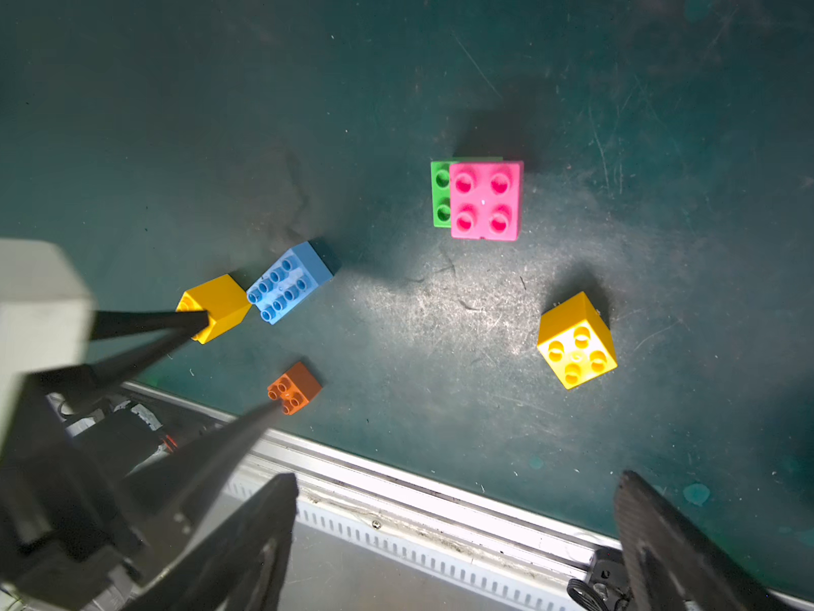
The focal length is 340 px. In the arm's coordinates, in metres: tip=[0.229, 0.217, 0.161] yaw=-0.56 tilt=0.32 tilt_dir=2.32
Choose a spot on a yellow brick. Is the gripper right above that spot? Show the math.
Yellow brick: pixel (576, 346)
Spot straight below the gripper: (518, 294)
Error right in the image: about 0.038 m
Error up in the image: about -0.009 m
Image right, in the arm's axes = (cos(yaw), sin(yaw)) = (cos(-0.56), sin(-0.56)) = (0.847, -0.531)
Image up, in the arm's axes = (-sin(yaw), cos(yaw)) = (0.531, 0.847)
Move = error right * image right + error up * image up = 0.038 * (0.847, -0.531) + (-0.009) * (0.531, 0.847) = (0.027, -0.028) m
New position = tip + move = (0.229, 0.217) + (0.027, -0.028) = (0.256, 0.189) m
Distance to move = sqrt(0.027^2 + (-0.028)^2) = 0.039 m
Lined up (within 0.02 m)? 0.039 >= 0.02, so no
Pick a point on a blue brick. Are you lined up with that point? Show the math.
Blue brick: pixel (298, 272)
Spot straight below the gripper: (518, 294)
Error right in the image: about -0.157 m
Error up in the image: about 0.006 m
Image right, in the arm's axes = (cos(yaw), sin(yaw)) = (cos(-0.56), sin(-0.56)) = (0.847, -0.531)
Image up, in the arm's axes = (-sin(yaw), cos(yaw)) = (0.531, 0.847)
Move = error right * image right + error up * image up = -0.157 * (0.847, -0.531) + 0.006 * (0.531, 0.847) = (-0.130, 0.088) m
New position = tip + move = (0.229, 0.217) + (-0.130, 0.088) = (0.099, 0.305) m
Distance to move = sqrt((-0.130)^2 + 0.088^2) = 0.157 m
Lined up (within 0.02 m)? 0.157 >= 0.02, so no
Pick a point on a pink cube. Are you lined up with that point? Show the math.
Pink cube: pixel (485, 183)
Spot straight below the gripper: (518, 294)
Error right in the image: about -0.013 m
Error up in the image: about 0.070 m
Image right, in the arm's axes = (cos(yaw), sin(yaw)) = (cos(-0.56), sin(-0.56)) = (0.847, -0.531)
Image up, in the arm's axes = (-sin(yaw), cos(yaw)) = (0.531, 0.847)
Move = error right * image right + error up * image up = -0.013 * (0.847, -0.531) + 0.070 * (0.531, 0.847) = (0.026, 0.066) m
New position = tip + move = (0.229, 0.217) + (0.026, 0.066) = (0.255, 0.283) m
Distance to move = sqrt(0.026^2 + 0.066^2) = 0.071 m
Lined up (within 0.02 m)? 0.071 >= 0.02, so no
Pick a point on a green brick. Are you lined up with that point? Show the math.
Green brick: pixel (440, 166)
Spot straight below the gripper: (518, 294)
Error right in the image: about -0.041 m
Error up in the image: about 0.076 m
Image right, in the arm's axes = (cos(yaw), sin(yaw)) = (cos(-0.56), sin(-0.56)) = (0.847, -0.531)
Image up, in the arm's axes = (-sin(yaw), cos(yaw)) = (0.531, 0.847)
Move = error right * image right + error up * image up = -0.041 * (0.847, -0.531) + 0.076 * (0.531, 0.847) = (0.006, 0.086) m
New position = tip + move = (0.229, 0.217) + (0.006, 0.086) = (0.235, 0.303) m
Distance to move = sqrt(0.006^2 + 0.086^2) = 0.086 m
Lined up (within 0.02 m)? 0.086 >= 0.02, so no
